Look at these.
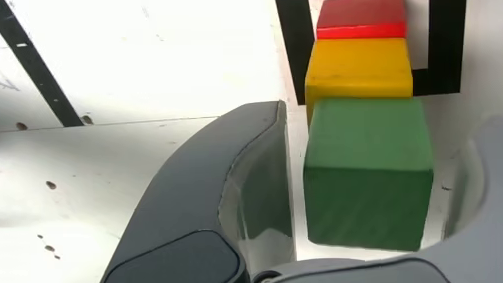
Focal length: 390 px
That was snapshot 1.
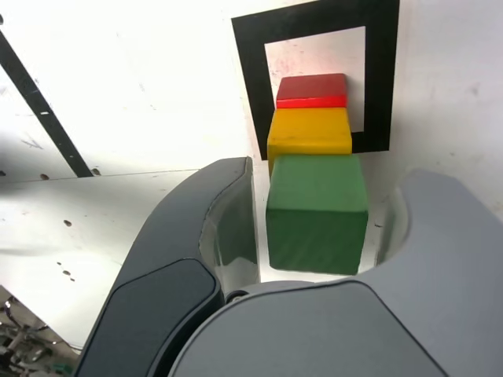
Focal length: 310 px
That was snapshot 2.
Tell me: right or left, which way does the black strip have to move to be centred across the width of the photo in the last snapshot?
right

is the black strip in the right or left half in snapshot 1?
left

